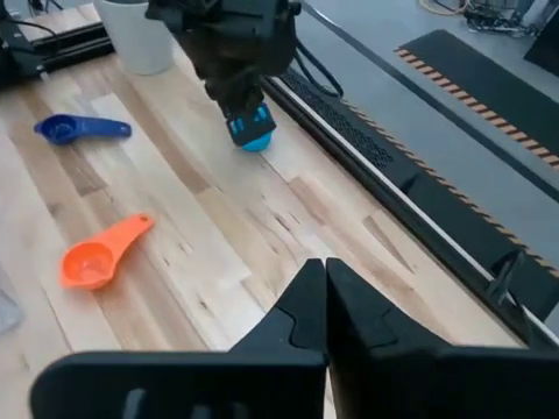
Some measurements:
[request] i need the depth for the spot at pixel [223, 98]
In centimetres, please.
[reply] Approximately 47.9 cm
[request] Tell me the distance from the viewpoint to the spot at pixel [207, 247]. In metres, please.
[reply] Approximately 0.513 m
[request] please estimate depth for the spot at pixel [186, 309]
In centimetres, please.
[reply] Approximately 46.2 cm
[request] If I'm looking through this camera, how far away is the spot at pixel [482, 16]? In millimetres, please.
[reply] Approximately 2356 mm
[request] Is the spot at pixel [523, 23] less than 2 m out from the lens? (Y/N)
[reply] N
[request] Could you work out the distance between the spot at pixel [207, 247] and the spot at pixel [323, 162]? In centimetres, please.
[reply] Approximately 23.7 cm
